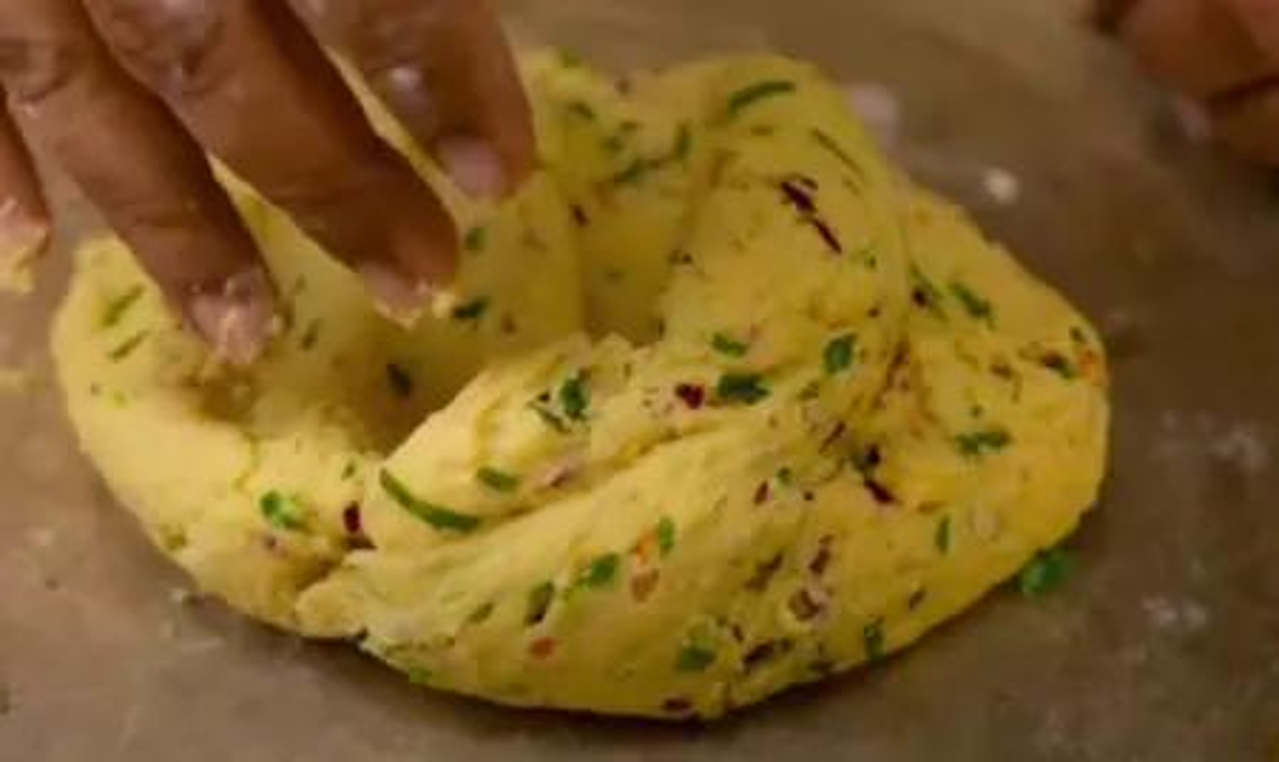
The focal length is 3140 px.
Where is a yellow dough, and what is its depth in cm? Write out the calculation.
Pixel: (618, 413)
Opposite edges: (89, 456), (1104, 371)
Size in pixels = √((1104 - 89)² + (456 - 371)²) = 1019 px
Real size ≈ 17.8 cm
Distance = focal length · real size / size in pixels = 3140 · 17.8 / 1019 = 54.8 cm
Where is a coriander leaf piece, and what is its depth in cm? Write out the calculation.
Pixel: (424, 507)
Opposite edges: (379, 481), (473, 530)
Size in pixels = √((473 - 379)² + (530 - 481)²) = 106 px
Real size ≈ 1.8 cm
Distance = focal length · real size / size in pixels = 3140 · 1.8 / 106 = 53.3 cm
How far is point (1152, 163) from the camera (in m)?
0.66
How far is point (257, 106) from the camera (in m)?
0.47
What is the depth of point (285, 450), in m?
0.55
